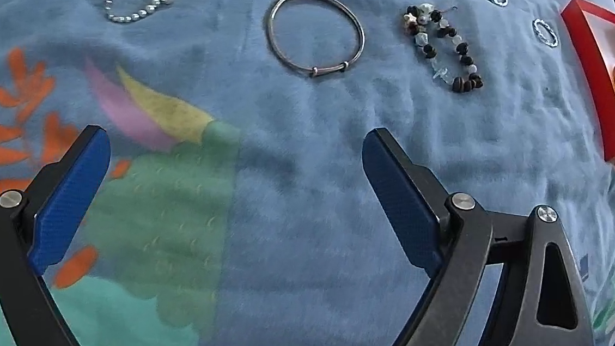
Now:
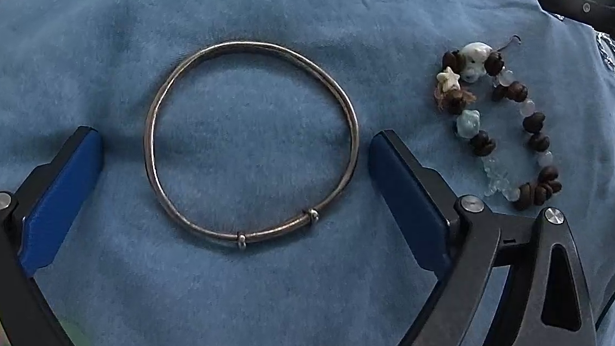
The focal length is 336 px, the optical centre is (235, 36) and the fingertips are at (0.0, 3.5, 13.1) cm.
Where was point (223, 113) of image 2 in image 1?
[302, 20]
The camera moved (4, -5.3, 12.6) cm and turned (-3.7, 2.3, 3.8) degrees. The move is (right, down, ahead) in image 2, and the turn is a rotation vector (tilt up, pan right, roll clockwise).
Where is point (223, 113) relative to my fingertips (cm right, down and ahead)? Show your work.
In image 1: (302, 20)
Lens distortion: small
Corrected for the turn = (302, 20) rotated by (3.7, -2.3, -3.8) degrees = (286, -6)
Disparity in y = -6 - 113 = -119 px
Pixels from centre = -6 - 36 = -42 px
Depth = (focal length * move down - pixels from centre * move ahead) / disparity = (336 * (-5.3) - (-42) * 12.6) / (-119) = (-1780.8 - (-529.2)) / (-119) = -1251.6 / (-119) = 10.5 cm
Right of the camera = (x - centre x) * depth / focal length = (223 - 235) * 10.5 / 336 = -0.4 cm
Down from the camera = (y - centre y) * depth / focal length = (113 - 36) * 10.5 / 336 = 2.4 cm
Offset = (right, down, depth) - fingertips = (-0.4, 2.4, 10.5) - (0.0, 3.5, 13.1) = (-0.4, -1.1, -2.6) cm
Between the fingers? maybe
